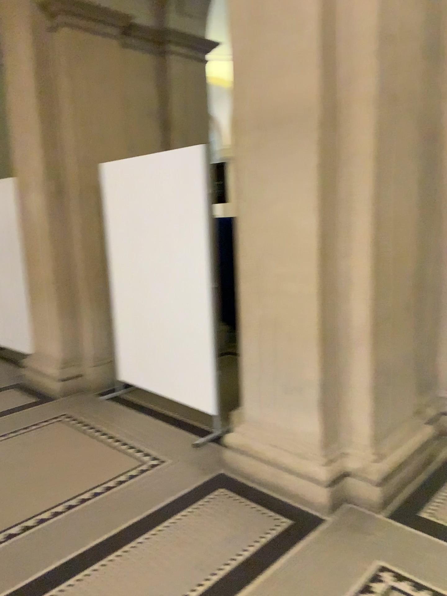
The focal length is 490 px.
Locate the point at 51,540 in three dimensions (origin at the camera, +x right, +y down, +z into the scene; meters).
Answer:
(-0.82, 1.15, 2.34)

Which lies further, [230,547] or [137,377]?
[137,377]

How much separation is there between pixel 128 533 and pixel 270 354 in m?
1.12

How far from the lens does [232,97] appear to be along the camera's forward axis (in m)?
2.56

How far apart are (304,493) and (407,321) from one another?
115cm

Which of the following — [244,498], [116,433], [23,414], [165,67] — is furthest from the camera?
[165,67]

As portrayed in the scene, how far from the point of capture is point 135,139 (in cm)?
456

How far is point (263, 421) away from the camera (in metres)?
2.77

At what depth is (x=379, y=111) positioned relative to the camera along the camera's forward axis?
92.7 inches

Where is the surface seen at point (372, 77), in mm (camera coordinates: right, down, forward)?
(679, -1007, 2270)

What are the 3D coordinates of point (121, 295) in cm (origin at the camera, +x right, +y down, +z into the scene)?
(-84, 0, 401)

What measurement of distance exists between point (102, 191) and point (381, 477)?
9.53 feet

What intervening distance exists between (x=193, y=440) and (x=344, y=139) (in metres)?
2.12

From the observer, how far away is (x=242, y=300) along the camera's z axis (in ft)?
9.03

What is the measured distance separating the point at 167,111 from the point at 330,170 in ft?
9.28

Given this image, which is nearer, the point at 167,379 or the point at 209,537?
the point at 209,537

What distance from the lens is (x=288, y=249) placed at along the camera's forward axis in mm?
2479

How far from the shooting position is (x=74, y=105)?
13.3ft

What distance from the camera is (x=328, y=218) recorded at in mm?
2465

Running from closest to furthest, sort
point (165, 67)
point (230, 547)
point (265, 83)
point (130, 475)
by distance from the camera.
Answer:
1. point (230, 547)
2. point (265, 83)
3. point (130, 475)
4. point (165, 67)

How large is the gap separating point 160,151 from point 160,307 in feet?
5.66

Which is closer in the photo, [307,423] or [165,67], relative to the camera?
[307,423]

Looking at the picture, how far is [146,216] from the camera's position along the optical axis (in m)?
3.59
